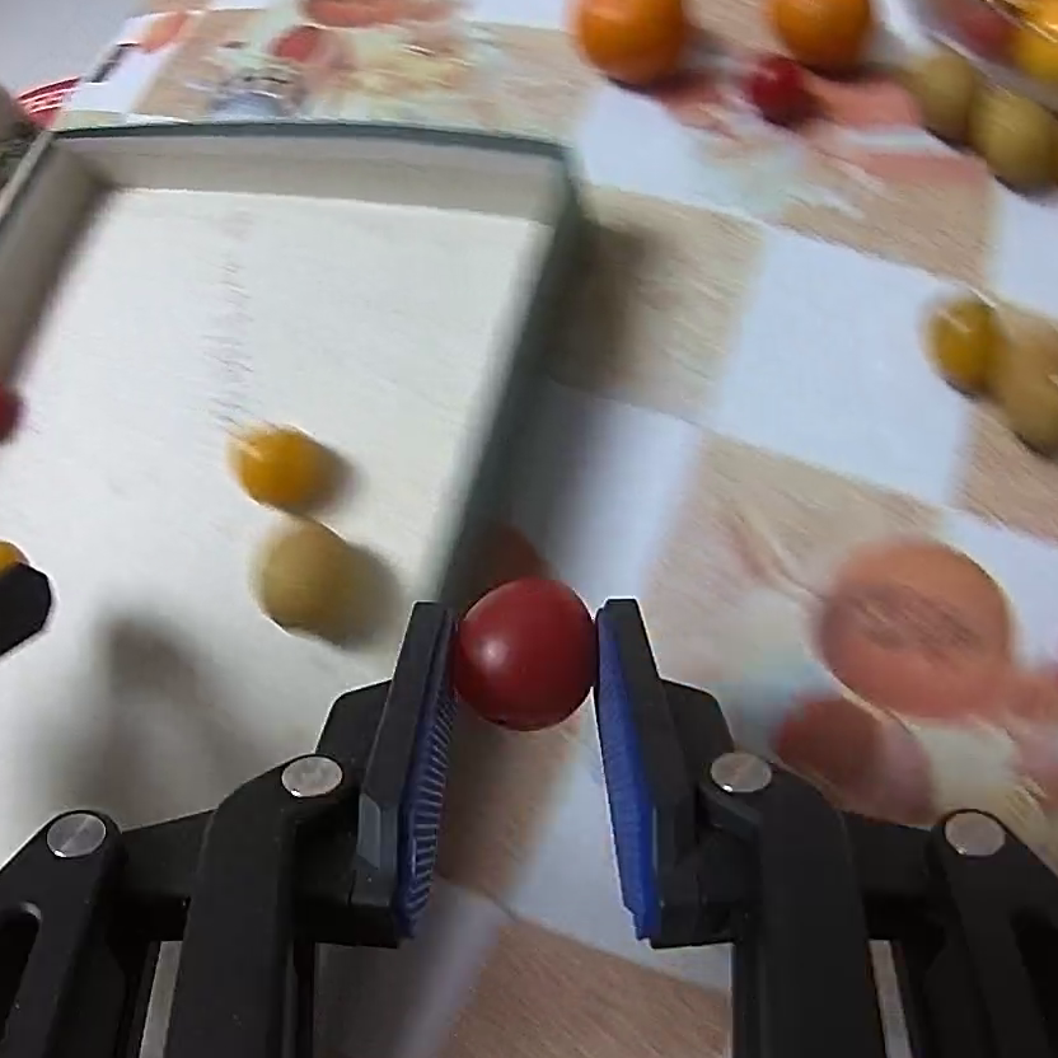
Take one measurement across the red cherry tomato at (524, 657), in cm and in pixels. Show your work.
Physical size ≈ 2.3 cm
Opposite edges: (524, 579), (524, 729)
Size in the image = 729 − 579 = 150 px
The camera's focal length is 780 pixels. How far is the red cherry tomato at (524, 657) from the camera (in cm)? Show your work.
Distance from the camera = focal length × physical size / size in the image = 780 × 2.3 / 150 = 12.0 cm
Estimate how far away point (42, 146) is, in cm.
24.7
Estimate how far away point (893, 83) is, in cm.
21.6
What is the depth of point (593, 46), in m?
0.222
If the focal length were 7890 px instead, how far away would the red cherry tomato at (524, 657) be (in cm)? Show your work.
Distance from the camera = focal length × physical size / size in the image = 7890 × 2.3 / 150 = 121.0 cm
